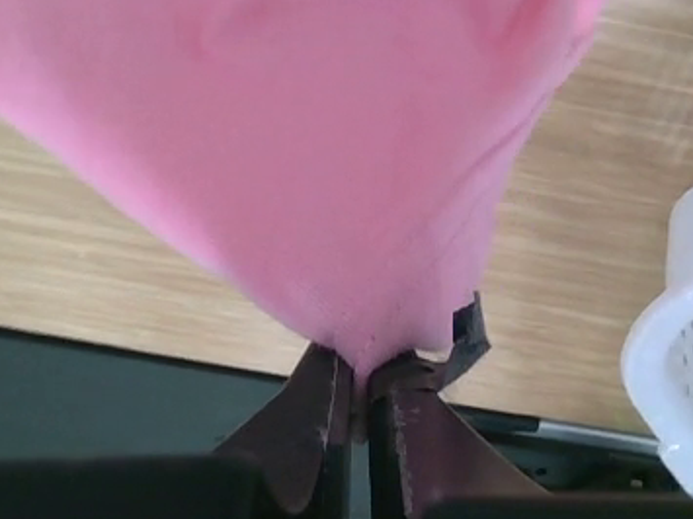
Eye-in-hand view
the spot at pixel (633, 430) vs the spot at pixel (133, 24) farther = the spot at pixel (633, 430)
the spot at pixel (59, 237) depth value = 14 inches
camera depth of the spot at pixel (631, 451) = 16 inches
